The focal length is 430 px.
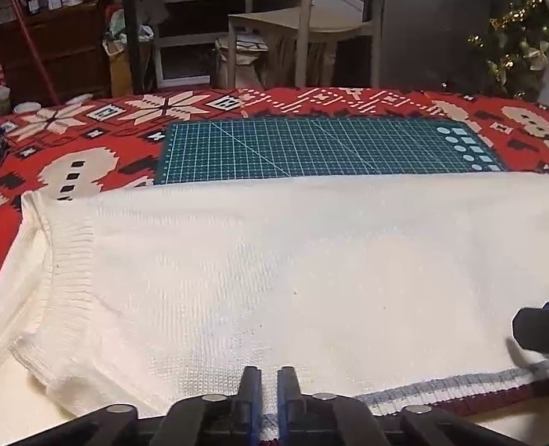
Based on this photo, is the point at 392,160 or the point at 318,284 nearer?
the point at 318,284

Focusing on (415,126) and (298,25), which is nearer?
(415,126)

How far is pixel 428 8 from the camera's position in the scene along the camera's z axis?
1.517m

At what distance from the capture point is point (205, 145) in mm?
359

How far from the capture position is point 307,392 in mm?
164

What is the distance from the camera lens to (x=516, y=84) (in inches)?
55.70

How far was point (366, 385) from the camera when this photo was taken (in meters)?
0.168

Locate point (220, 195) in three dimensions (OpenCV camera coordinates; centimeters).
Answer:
(-3.3, -1.7, 26.4)

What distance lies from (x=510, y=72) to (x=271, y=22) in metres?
0.917

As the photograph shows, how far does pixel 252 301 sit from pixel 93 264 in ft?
0.285

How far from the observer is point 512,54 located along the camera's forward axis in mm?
1363

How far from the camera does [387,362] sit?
6.95 inches

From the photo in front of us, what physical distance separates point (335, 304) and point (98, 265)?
0.402 feet

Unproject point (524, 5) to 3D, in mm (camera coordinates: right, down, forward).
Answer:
(919, -847, 1270)

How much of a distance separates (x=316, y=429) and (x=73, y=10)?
72.92 inches

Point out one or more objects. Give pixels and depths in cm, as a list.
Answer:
- green gridded cutting mat (320,146): 36.3 cm
- cream knitted sweater (302,268): 21.5 cm

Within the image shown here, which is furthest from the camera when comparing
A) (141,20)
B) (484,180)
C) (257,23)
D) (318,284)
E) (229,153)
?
(141,20)

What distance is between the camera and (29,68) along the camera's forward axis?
1.557 metres
